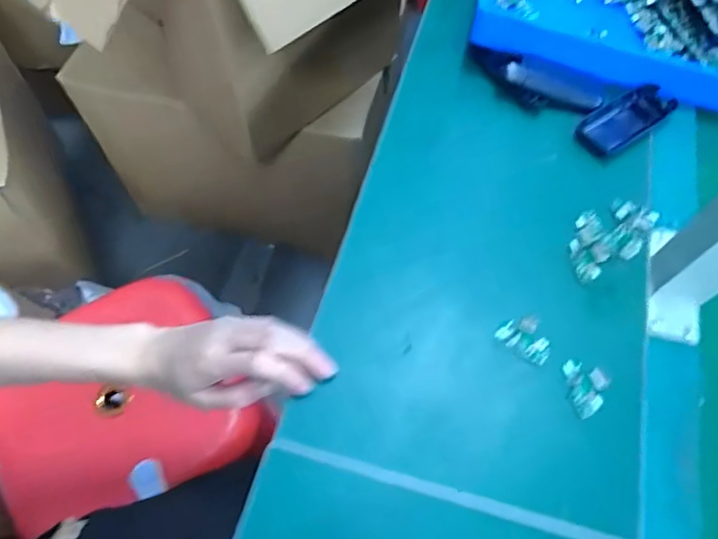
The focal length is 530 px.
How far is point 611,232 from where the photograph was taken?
1.463 ft

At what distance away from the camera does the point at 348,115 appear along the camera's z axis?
35.32 inches

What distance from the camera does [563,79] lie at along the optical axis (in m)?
0.517

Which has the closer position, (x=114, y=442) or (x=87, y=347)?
(x=87, y=347)

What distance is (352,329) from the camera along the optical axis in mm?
420

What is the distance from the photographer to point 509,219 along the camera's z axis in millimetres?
481

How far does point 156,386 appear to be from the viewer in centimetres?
41.0

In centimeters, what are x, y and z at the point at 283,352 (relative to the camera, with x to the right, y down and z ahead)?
(-5.3, 5.9, 37.1)

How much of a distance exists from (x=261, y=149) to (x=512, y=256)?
0.537 m

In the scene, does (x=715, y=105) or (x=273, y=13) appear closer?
(x=715, y=105)

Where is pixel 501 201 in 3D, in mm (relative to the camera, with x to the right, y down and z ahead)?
(132, -63, 487)

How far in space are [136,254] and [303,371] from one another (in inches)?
41.95

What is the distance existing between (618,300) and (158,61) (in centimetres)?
78.0

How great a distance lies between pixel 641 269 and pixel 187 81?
745mm

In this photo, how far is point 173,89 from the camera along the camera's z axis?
907 mm

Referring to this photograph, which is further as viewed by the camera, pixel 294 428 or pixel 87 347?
pixel 87 347

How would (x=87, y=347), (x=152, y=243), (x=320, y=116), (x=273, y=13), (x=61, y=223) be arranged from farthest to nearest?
(x=152, y=243) → (x=61, y=223) → (x=320, y=116) → (x=273, y=13) → (x=87, y=347)

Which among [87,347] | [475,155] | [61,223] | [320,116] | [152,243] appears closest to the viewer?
[87,347]

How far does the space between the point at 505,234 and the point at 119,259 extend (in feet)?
3.601

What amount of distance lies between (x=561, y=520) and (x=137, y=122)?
1.000 m

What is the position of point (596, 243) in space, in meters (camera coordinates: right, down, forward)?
(0.198, -0.022, 0.438)

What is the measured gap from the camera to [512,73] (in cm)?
51.1

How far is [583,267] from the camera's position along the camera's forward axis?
42.7 centimetres
